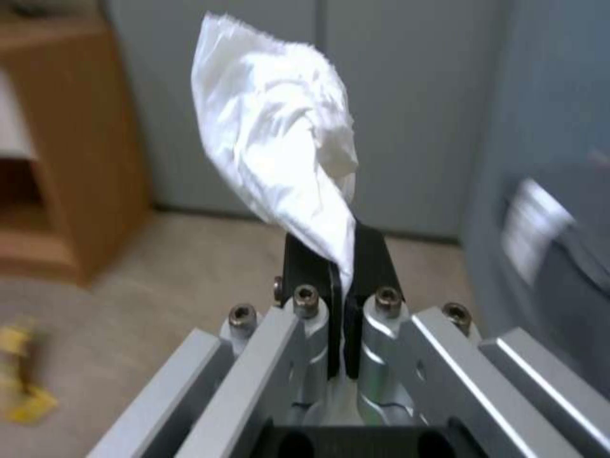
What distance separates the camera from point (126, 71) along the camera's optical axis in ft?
2.81

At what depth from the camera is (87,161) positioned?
756mm

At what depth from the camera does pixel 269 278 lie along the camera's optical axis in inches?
31.45

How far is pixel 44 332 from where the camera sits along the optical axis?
2.239ft

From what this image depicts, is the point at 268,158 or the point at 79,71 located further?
the point at 79,71

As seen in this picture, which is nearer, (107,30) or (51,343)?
(51,343)

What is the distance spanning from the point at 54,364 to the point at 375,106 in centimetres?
83.3

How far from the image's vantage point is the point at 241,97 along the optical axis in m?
0.13

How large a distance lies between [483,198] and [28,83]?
0.98 metres

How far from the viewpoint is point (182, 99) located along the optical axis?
0.86 meters

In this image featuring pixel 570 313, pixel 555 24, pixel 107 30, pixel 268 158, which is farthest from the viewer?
pixel 107 30

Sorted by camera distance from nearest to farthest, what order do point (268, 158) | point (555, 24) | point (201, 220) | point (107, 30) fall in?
point (268, 158), point (555, 24), point (107, 30), point (201, 220)

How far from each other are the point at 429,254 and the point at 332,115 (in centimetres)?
80.6

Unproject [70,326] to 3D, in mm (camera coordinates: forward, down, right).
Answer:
(694, 165, -532)

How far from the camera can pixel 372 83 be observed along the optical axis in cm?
75.5

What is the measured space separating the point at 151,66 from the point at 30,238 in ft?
1.52

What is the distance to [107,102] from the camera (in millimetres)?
805

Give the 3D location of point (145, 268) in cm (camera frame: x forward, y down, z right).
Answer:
(82.8, 8.0, -42.7)

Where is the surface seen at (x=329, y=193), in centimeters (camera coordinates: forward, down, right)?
(11.8, -1.0, 1.0)

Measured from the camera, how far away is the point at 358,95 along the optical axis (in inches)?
30.48

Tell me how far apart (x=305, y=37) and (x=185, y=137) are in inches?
16.39

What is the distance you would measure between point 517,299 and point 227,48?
50.4cm

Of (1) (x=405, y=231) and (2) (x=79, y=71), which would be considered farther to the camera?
(1) (x=405, y=231)
